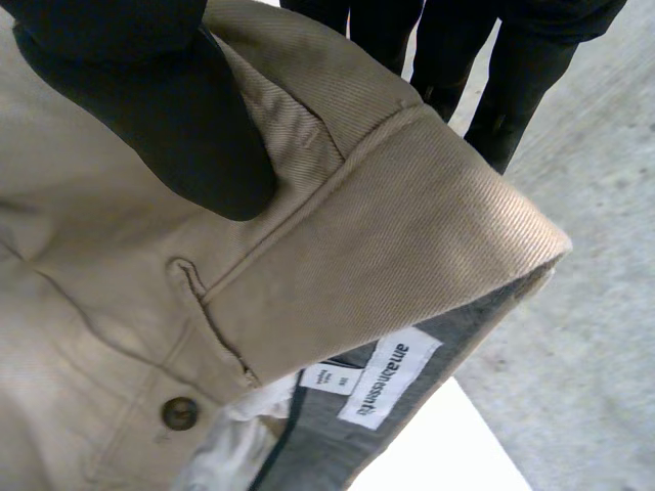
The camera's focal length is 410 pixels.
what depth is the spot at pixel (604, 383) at around 0.526 meters
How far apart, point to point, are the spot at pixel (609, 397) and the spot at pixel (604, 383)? around 0.018 meters
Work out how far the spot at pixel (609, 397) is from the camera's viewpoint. around 0.522 meters
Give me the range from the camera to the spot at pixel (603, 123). around 0.545 meters
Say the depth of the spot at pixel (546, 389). around 0.564 meters
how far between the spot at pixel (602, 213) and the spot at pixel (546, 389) around 0.256 meters
